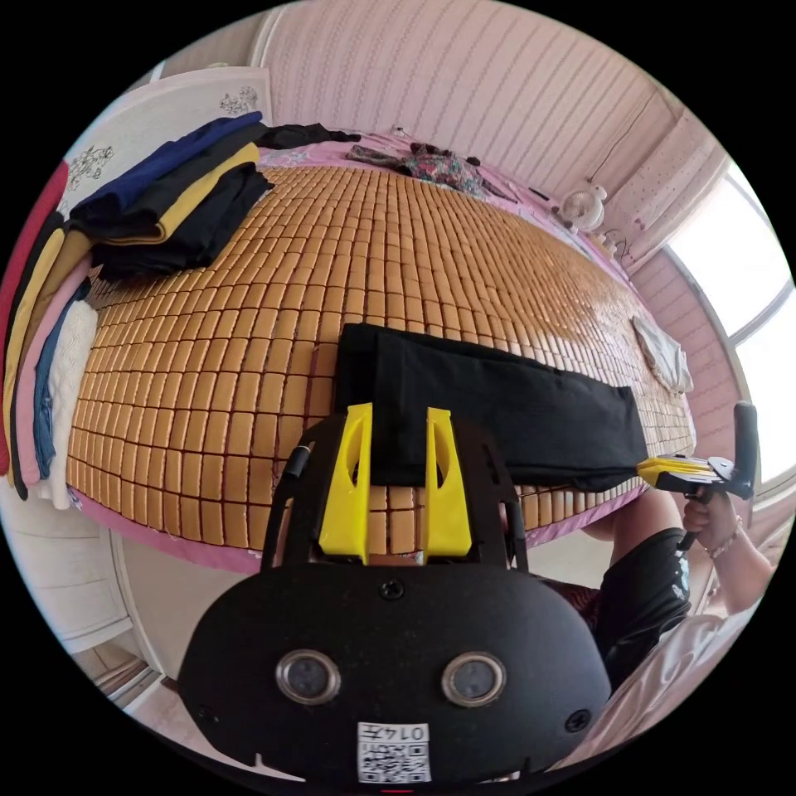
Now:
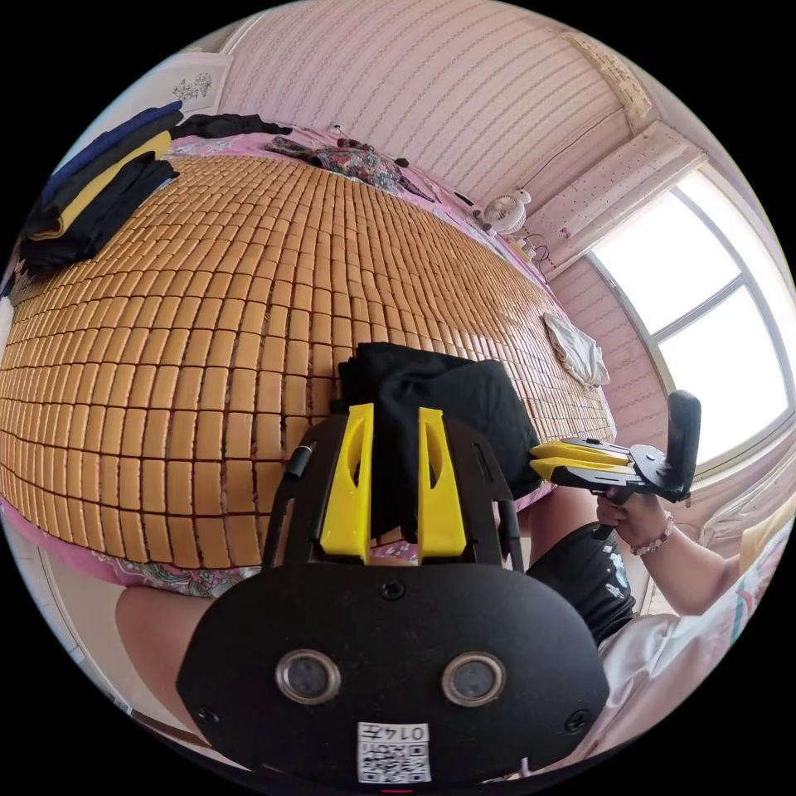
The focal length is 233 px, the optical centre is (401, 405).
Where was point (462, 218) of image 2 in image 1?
[544, 217]
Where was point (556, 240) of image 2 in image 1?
[632, 232]
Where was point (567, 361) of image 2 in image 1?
[656, 367]
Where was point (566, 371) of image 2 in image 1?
[655, 378]
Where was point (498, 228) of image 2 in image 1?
[579, 225]
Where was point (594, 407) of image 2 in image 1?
[678, 415]
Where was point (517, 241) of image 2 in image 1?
[598, 237]
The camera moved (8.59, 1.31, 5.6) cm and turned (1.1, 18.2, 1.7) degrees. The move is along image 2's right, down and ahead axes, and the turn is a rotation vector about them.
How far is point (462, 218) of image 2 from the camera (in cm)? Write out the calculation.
Same point in image 1: (544, 217)
Lens distortion: too large to triangulate
Estimated depth ≈ 87.1 cm
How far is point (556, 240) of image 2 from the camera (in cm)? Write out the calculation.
Same point in image 1: (632, 232)
Lens distortion: too large to triangulate
Estimated depth ≈ 137.6 cm
